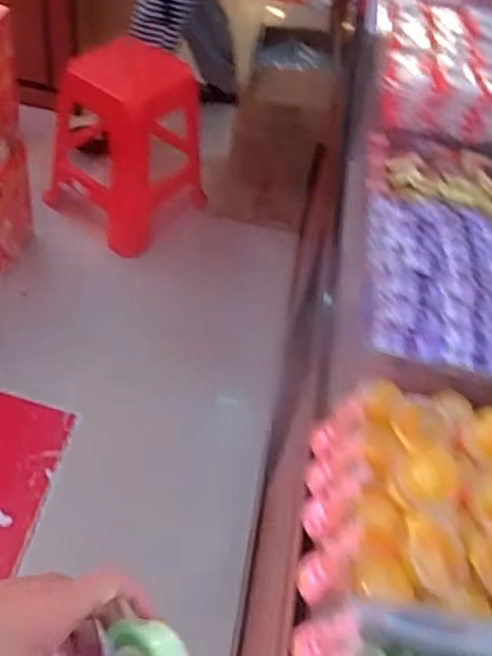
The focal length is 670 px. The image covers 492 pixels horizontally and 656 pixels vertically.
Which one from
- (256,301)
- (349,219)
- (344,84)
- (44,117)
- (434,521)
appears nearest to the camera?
(434,521)

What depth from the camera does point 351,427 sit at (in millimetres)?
750

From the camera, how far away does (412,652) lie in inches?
26.59

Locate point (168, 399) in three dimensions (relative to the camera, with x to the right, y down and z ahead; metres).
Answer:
(-0.225, 0.198, 1.971)

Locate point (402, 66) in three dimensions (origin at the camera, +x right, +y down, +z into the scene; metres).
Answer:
(0.282, -0.471, 1.182)

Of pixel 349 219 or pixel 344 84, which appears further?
pixel 344 84

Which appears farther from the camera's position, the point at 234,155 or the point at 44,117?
the point at 44,117

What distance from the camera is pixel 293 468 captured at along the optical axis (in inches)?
54.93

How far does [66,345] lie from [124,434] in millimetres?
316

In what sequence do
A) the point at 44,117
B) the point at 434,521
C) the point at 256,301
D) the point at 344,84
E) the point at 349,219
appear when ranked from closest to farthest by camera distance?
the point at 434,521
the point at 349,219
the point at 344,84
the point at 256,301
the point at 44,117

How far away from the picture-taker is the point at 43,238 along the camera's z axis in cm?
199.3

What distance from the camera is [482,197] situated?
1.112 m

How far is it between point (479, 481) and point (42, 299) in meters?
1.492

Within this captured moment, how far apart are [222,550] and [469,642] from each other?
1237mm

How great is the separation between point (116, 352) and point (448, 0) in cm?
127.6

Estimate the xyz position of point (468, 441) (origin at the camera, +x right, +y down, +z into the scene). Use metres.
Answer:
(0.252, 0.125, 0.813)

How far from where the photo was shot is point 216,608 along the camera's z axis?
5.738 feet

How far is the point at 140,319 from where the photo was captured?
1.993 metres

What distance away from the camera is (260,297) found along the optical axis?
75.56 inches

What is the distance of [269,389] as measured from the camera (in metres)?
1.911

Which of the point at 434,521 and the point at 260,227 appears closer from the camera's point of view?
the point at 434,521

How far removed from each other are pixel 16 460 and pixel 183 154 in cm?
104.7

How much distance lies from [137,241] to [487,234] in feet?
3.930
